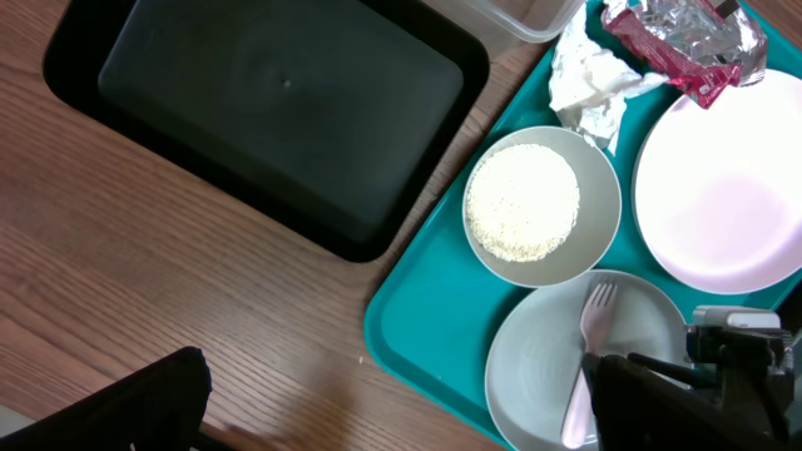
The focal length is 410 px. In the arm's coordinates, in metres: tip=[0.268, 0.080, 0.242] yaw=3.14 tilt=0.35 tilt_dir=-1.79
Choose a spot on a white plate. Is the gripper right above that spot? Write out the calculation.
White plate: at (539, 343)
Spot straight below the gripper: (377, 232)
Offset right in the image ≈ 0.143 m
Offset up in the image ≈ -0.100 m
Image right, in the arm's axes = (cos(yaw), sin(yaw)) = (cos(3.14), sin(3.14)) = (-1.000, 0.002)
Image up, in the arm's axes = (-sin(yaw), cos(yaw)) = (-0.002, -1.000)
Move = offset right × image right + offset up × image up = 0.143 × (-1.000, 0.002) + (-0.100) × (-0.002, -1.000) = (-0.143, 0.100) m
New position = tip + move = (0.268, 0.080) + (-0.143, 0.100) = (0.125, 0.180) m
Distance to move = √((-0.143)² + 0.100²) = 0.174 m
Lined up (within 0.02 m)? 0.174 ≥ 0.02, so no
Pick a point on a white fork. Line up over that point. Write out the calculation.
White fork: at (597, 312)
Spot straight below the gripper: (377, 232)
Offset right in the image ≈ 0.194 m
Offset up in the image ≈ -0.072 m
Image right, in the arm's axes = (cos(yaw), sin(yaw)) = (cos(3.14), sin(3.14)) = (-1.000, 0.002)
Image up, in the arm's axes = (-sin(yaw), cos(yaw)) = (-0.002, -1.000)
Move = offset right × image right + offset up × image up = 0.194 × (-1.000, 0.002) + (-0.072) × (-0.002, -1.000) = (-0.194, 0.072) m
New position = tip + move = (0.268, 0.080) + (-0.194, 0.072) = (0.074, 0.152) m
Distance to move = √((-0.194)² + 0.072²) = 0.207 m
Lined up already (within 0.02 m)? 0.207 ≥ 0.02, so no
